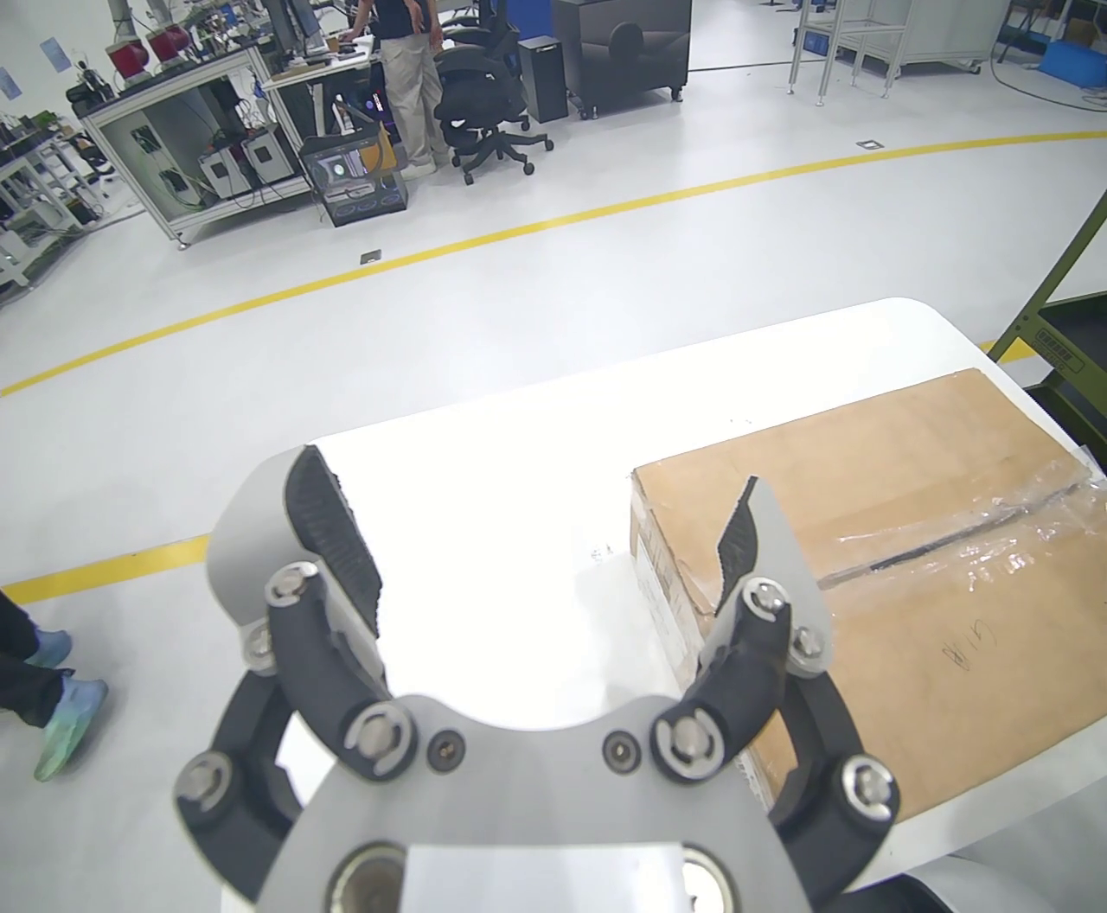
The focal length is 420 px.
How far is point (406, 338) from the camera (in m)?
1.75
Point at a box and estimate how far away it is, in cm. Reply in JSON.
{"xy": [970, 654], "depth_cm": 21.8}
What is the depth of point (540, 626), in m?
0.42
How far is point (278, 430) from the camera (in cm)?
153.2
